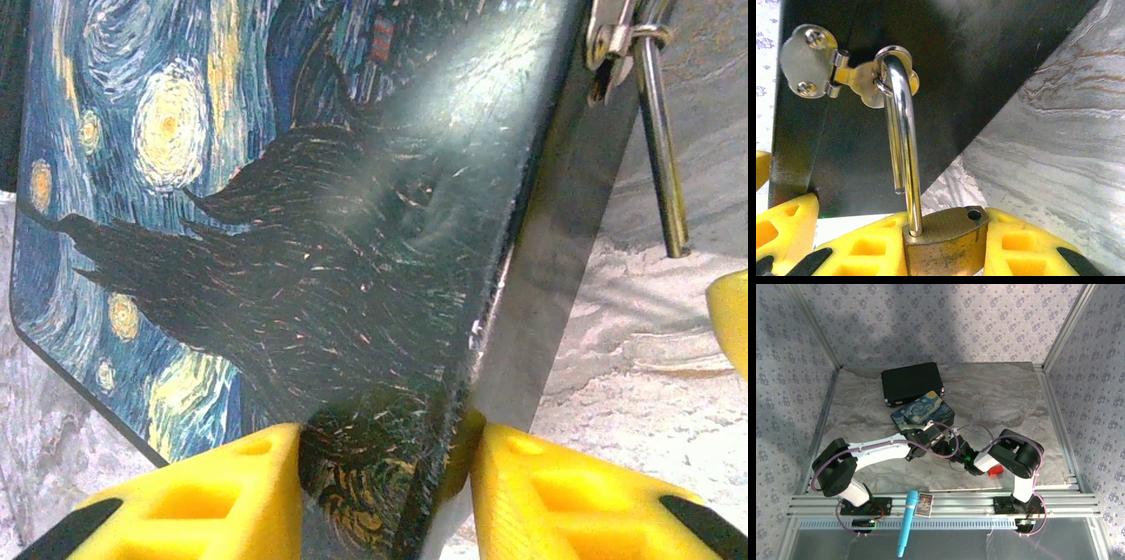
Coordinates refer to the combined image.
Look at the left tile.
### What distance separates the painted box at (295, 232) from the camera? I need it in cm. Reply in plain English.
Depth: 9.2 cm.

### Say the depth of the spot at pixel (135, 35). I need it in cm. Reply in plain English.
11.9 cm, roughly.

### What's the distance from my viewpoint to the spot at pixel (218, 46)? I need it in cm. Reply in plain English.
Roughly 10.2 cm from the viewpoint.

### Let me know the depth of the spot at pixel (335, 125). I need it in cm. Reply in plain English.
It's roughly 8.5 cm from the lens.

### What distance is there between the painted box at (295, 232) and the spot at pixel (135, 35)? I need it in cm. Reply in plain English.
Approximately 7.7 cm.

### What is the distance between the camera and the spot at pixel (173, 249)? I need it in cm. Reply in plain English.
The depth is 11.5 cm.

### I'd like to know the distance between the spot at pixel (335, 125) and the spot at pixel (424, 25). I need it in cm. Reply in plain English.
Approximately 2.3 cm.

